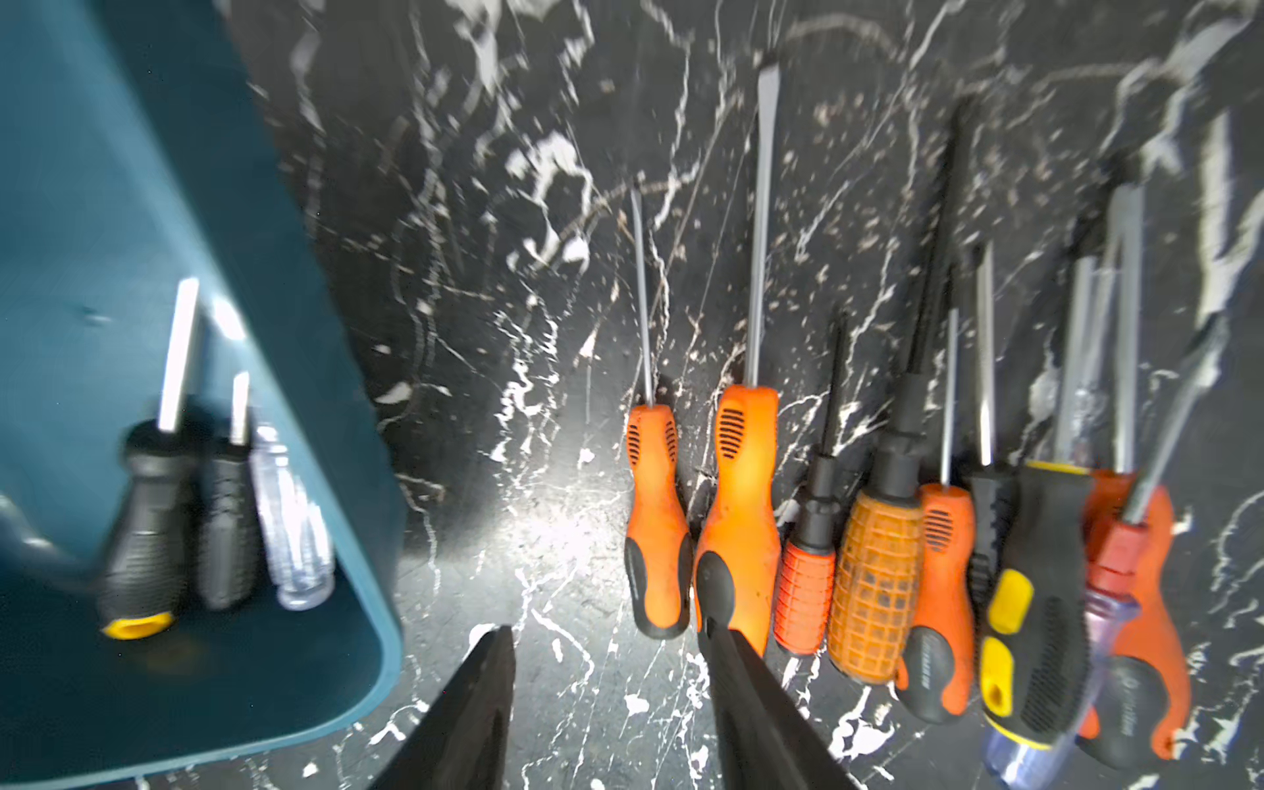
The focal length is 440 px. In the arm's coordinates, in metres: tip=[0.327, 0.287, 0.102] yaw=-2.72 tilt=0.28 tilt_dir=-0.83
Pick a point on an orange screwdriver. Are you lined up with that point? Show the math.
Orange screwdriver: pixel (937, 662)
Where the gripper would land: (635, 507)
Gap right in the picture ≈ 0.109 m
Gap up in the picture ≈ -0.048 m
Picture right, in the arm's axes = (cos(yaw), sin(yaw)) = (cos(-2.72), sin(-2.72)) = (-0.912, -0.409)
Picture up, in the arm's axes = (-sin(yaw), cos(yaw)) = (0.409, -0.912)
Move = gap right · picture right + gap up · picture up = 0.109 · (-0.912, -0.409) + (-0.048) · (0.409, -0.912) = (-0.119, -0.001) m
New position = tip + move = (0.327, 0.287) + (-0.119, -0.001) = (0.208, 0.286) m
Length of the move = √((-0.119)² + (-0.001)²) = 0.119 m
Lined up (within 0.02 m)? 0.119 ≥ 0.02, so no
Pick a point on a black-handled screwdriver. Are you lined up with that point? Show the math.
Black-handled screwdriver: pixel (147, 550)
Where the gripper would land: (635, 507)
Gap right in the picture ≈ -0.168 m
Gap up in the picture ≈ -0.010 m
Picture right, in the arm's axes = (cos(yaw), sin(yaw)) = (cos(-2.72), sin(-2.72)) = (-0.912, -0.409)
Picture up, in the arm's axes = (-sin(yaw), cos(yaw)) = (0.409, -0.912)
Move = gap right · picture right + gap up · picture up = -0.168 · (-0.912, -0.409) + (-0.010) · (0.409, -0.912) = (0.149, 0.078) m
New position = tip + move = (0.327, 0.287) + (0.149, 0.078) = (0.476, 0.365) m
Length of the move = √(0.149² + 0.078²) = 0.168 m
Lined up (within 0.02 m)? 0.168 ≥ 0.02, so no
